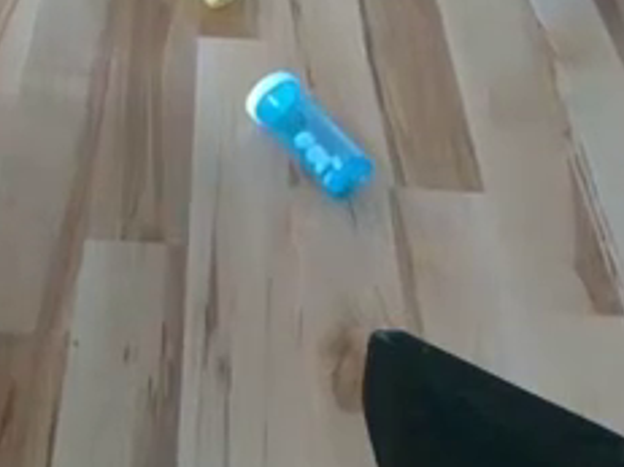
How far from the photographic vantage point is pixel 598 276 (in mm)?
404

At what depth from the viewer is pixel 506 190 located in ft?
1.405

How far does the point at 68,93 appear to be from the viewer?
425mm

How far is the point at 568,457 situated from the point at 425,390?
0.019 metres

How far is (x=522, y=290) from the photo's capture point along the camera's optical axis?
1.284ft

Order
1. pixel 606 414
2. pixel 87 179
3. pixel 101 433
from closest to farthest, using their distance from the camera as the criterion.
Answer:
pixel 101 433, pixel 606 414, pixel 87 179

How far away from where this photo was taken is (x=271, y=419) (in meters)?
0.331

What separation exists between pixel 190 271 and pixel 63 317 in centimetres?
5.8

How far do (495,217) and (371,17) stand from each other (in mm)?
147

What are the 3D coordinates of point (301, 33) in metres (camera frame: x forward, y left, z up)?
(0.482, 0.008, 0.108)

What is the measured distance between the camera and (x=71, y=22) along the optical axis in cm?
46.2

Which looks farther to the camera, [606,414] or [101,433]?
[606,414]

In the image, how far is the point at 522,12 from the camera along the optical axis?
1.714ft

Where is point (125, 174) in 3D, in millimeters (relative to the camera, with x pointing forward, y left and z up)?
(396, 86, 27)

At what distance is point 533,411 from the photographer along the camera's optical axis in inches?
3.49

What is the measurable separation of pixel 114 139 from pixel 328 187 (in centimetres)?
10.3

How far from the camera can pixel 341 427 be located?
33.4 cm

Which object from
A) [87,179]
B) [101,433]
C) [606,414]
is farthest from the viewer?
[87,179]

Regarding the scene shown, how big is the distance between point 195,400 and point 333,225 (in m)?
0.108

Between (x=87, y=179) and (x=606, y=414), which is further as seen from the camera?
(x=87, y=179)

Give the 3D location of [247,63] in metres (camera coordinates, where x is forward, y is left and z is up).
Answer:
(0.461, 0.035, 0.089)

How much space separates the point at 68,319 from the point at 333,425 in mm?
110
